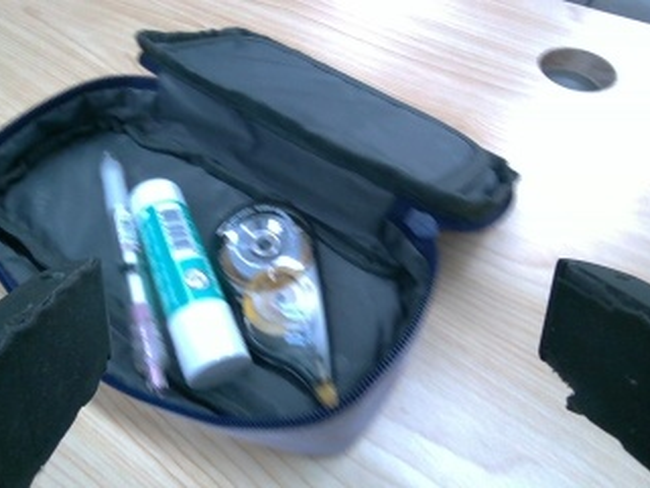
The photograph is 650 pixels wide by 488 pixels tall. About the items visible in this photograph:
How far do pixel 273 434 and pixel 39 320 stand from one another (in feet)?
0.35

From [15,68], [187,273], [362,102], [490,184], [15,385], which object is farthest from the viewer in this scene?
[15,68]

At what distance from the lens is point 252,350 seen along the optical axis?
178mm

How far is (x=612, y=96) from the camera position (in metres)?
0.30

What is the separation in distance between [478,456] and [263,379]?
0.09 meters

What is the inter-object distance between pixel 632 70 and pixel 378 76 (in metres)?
0.17

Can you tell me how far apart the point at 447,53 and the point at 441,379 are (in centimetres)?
23.3

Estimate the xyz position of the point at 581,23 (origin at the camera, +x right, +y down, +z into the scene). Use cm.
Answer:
(19.1, -16.5, 34.5)

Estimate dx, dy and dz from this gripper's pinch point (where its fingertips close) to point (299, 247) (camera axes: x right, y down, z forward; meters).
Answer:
(-0.011, -0.005, 0.085)

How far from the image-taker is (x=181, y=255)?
0.18m

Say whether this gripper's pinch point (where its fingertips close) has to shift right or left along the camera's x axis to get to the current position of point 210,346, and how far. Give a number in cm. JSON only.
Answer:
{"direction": "left", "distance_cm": 4.1}

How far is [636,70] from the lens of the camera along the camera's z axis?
1.032ft

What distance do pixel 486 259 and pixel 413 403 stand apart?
0.271ft

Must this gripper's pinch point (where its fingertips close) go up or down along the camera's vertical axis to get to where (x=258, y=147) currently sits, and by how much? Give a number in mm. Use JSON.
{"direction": "up", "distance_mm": 55}

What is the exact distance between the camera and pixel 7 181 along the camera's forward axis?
0.687ft

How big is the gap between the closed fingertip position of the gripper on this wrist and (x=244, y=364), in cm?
7.4

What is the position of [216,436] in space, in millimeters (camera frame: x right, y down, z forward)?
(-43, 76, 172)

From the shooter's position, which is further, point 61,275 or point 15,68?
point 15,68

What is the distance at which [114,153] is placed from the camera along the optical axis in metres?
0.24

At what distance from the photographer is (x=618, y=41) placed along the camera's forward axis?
0.33m

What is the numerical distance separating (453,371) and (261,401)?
8.3 centimetres

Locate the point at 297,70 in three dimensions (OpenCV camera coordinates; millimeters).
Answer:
(-17, -104, 263)

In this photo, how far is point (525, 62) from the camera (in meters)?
0.32

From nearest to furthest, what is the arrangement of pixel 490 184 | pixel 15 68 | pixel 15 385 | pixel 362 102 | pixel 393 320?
pixel 15 385 → pixel 393 320 → pixel 490 184 → pixel 362 102 → pixel 15 68

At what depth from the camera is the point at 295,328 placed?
17.8 centimetres

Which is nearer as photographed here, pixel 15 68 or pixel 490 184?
pixel 490 184

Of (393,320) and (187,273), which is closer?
(187,273)
